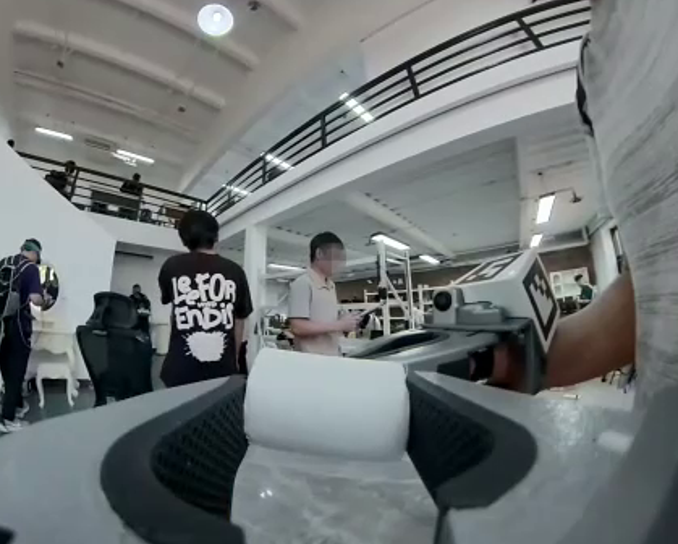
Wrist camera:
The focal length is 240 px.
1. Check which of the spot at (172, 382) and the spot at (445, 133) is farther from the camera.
spot at (445, 133)
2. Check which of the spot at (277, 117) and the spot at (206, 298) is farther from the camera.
spot at (277, 117)
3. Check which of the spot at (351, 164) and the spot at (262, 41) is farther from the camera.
spot at (262, 41)
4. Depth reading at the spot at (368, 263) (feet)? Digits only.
7.9
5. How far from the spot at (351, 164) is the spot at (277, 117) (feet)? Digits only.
11.2
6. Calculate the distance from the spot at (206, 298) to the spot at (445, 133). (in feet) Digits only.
6.9
